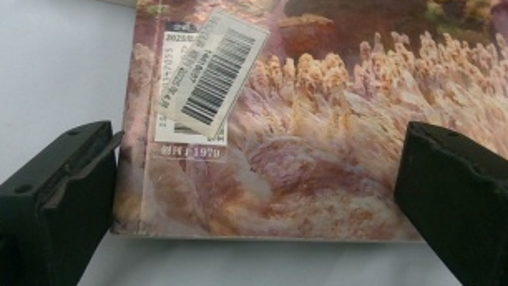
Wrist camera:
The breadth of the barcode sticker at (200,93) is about 1.9 centimeters.
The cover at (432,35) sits 11.0 centimeters from the camera.
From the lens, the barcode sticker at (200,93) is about 10.0 centimeters away.
